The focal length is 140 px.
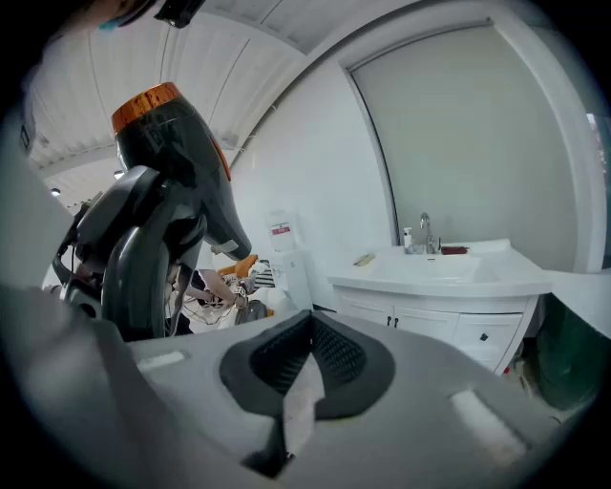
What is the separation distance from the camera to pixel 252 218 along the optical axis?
8.211 ft

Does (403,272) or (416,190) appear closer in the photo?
(403,272)

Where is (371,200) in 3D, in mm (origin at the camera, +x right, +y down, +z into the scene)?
(490, -316, 1032)

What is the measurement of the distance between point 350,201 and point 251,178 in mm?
1900

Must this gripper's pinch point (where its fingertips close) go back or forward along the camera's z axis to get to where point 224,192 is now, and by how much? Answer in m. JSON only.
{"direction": "forward", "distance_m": 0.023}

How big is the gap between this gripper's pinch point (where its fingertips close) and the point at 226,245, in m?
0.134

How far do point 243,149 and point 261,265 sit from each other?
2160mm

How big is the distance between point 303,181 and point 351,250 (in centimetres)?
87.9

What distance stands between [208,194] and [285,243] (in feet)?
4.973

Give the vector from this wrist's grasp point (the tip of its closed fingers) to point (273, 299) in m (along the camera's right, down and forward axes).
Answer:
(-0.359, 0.566, 1.345)

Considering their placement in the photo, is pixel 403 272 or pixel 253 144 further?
pixel 253 144

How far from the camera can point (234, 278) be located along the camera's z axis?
102.60 inches

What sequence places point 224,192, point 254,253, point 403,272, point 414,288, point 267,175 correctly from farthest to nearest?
point 254,253, point 267,175, point 403,272, point 414,288, point 224,192

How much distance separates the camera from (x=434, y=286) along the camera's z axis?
1.424ft

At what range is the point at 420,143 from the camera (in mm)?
782

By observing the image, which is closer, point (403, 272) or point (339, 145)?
point (403, 272)

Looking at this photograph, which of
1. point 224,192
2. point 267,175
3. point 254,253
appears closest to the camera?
point 224,192

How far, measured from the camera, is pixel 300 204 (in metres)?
1.582

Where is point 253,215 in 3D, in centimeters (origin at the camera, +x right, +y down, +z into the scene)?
(-96.5, -46.0, 244.7)

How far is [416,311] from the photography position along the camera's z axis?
0.524 m

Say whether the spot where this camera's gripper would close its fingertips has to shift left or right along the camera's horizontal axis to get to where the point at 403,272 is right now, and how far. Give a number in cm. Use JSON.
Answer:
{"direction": "right", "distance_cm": 56.7}

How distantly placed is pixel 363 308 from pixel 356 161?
3.482ft

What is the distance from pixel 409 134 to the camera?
0.816 m

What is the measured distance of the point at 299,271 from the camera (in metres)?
1.640

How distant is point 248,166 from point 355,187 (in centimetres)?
206.4

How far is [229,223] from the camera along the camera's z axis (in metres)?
0.154

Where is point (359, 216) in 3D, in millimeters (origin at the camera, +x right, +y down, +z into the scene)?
(421, -204, 1132)
